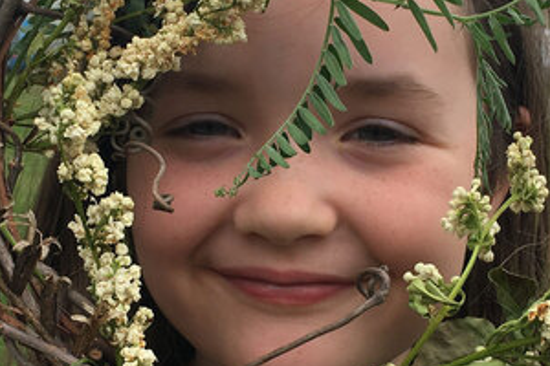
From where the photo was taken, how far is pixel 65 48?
1.17m

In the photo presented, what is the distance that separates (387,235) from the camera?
4.43ft

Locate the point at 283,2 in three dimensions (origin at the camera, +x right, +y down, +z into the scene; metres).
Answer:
(0.01, -0.22, 1.29)

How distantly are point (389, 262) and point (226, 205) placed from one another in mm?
230

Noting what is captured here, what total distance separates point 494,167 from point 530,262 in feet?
1.25

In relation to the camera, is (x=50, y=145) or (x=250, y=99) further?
(x=250, y=99)

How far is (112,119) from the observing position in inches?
51.3

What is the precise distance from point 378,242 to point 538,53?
0.64m

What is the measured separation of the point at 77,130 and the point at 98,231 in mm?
105

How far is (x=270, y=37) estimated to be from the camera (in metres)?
1.30

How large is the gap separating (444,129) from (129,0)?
45cm

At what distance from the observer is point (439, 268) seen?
55.9 inches

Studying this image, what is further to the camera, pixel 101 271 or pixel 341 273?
pixel 341 273

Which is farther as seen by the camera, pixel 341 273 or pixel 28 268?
pixel 341 273

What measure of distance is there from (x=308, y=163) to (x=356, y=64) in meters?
0.14

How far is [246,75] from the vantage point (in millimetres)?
1316

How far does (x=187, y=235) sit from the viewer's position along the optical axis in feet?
4.50

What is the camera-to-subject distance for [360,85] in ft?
4.34

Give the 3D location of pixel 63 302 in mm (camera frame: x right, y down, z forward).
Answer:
(-214, 121, 1030)

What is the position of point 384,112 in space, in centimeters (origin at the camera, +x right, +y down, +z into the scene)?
(14, -9, 135)

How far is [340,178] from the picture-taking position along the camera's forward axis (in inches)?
52.2
